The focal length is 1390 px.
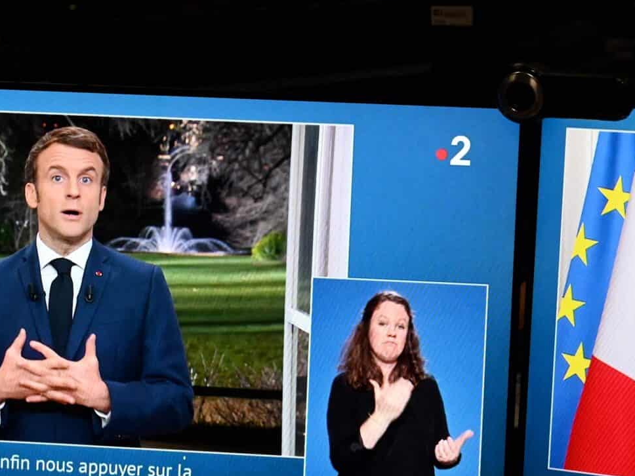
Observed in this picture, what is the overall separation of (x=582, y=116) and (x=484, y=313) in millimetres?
175

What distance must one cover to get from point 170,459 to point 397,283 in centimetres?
24

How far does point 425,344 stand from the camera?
3.68 feet

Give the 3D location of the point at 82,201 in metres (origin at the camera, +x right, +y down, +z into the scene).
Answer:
(-0.19, -0.03, 1.14)

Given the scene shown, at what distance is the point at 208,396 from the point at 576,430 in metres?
0.30

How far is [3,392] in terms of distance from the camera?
3.80 feet

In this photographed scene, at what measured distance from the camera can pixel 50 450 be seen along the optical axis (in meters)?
1.16

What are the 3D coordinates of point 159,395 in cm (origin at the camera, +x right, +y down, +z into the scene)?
(-13, 13, 114)

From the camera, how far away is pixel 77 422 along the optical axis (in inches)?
45.4

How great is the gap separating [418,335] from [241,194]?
0.60 ft

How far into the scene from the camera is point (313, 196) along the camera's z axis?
3.68 ft

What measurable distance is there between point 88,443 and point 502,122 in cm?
43

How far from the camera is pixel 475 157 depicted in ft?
3.65

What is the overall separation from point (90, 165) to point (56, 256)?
0.08 meters

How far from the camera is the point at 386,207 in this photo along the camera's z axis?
1.12 meters

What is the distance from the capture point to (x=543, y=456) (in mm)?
1113

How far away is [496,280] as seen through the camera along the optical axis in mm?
1112

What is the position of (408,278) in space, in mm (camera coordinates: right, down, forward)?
(73, 33, 1120)
